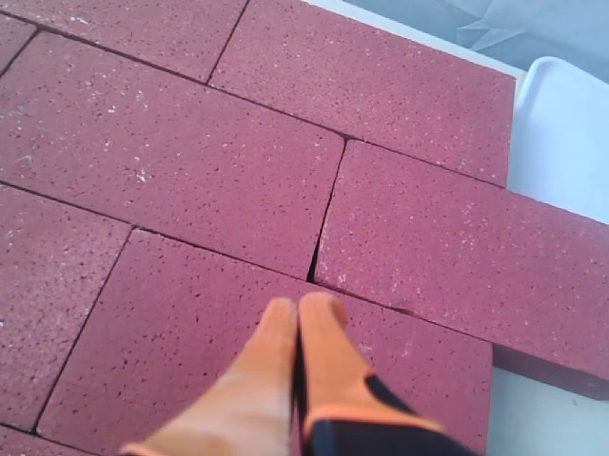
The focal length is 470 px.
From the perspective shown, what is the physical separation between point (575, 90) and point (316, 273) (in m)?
0.36

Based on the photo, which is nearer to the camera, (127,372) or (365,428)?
(365,428)

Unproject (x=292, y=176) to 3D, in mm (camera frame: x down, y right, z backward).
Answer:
(-23, -7, -324)

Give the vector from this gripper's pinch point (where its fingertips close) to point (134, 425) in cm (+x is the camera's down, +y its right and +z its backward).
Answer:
(7.9, -8.6, -12.3)

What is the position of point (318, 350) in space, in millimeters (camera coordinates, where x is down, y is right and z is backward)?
(27, 3, -90)

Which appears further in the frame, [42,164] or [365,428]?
[42,164]

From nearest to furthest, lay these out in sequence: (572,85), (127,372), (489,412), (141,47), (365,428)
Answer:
(365,428), (127,372), (489,412), (141,47), (572,85)

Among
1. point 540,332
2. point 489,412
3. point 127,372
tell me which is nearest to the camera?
point 127,372

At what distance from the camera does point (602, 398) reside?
1.107ft

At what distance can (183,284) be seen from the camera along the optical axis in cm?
27.8

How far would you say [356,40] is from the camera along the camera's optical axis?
0.39 m

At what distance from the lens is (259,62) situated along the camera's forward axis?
0.36 meters

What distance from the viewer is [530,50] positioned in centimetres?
50.2

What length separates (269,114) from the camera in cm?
34.3

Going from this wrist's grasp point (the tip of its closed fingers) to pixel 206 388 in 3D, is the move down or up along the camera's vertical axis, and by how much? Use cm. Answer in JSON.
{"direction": "down", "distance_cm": 6.6}

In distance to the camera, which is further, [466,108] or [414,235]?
[466,108]

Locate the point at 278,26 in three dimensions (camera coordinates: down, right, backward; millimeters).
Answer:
(-148, -20, -381)

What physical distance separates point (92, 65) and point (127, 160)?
3.25 inches

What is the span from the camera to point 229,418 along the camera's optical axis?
0.07 metres

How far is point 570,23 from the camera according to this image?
466 millimetres

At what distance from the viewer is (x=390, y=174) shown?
1.110 feet

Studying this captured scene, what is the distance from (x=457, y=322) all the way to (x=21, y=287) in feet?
0.85

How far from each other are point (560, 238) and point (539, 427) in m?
0.13

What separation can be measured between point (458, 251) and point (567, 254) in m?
0.08

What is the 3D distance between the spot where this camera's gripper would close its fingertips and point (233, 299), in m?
0.17

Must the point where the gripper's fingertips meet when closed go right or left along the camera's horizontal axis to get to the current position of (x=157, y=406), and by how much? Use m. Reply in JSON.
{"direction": "left", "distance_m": 0.076}

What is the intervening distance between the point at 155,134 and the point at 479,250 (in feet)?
0.77
